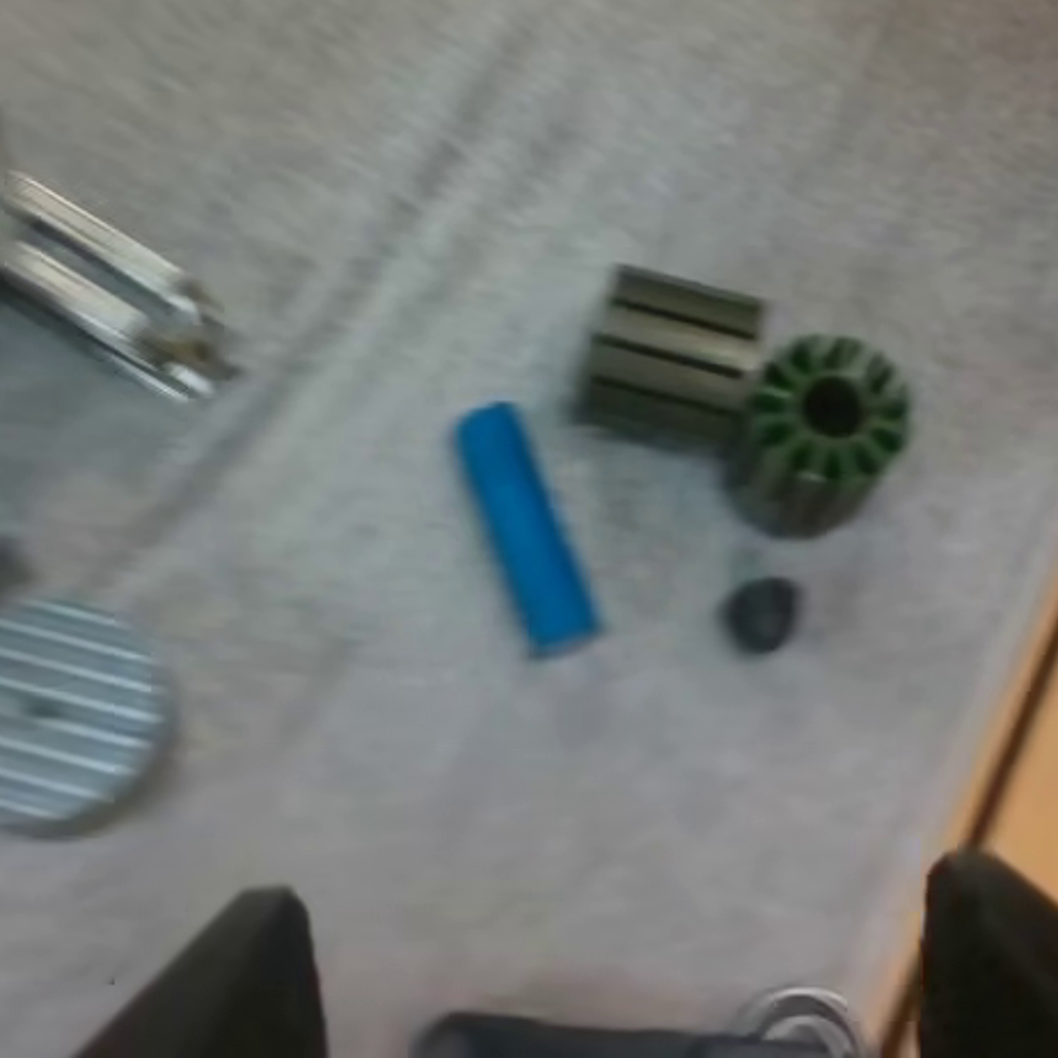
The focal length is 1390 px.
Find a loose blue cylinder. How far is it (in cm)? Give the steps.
Position in the image: (525, 530)
Endpoints: (477, 411), (570, 647)
Apparent size = √((570 - 477)² + (647 - 411)²) = 254 px
Real size ≈ 6.4 cm
Distance from the camera = focal length · real size / apparent size = 1390 · 6.4 / 254 = 35.0 cm
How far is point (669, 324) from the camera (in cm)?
34.3
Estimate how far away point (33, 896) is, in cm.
31.3
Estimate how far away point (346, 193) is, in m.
0.387
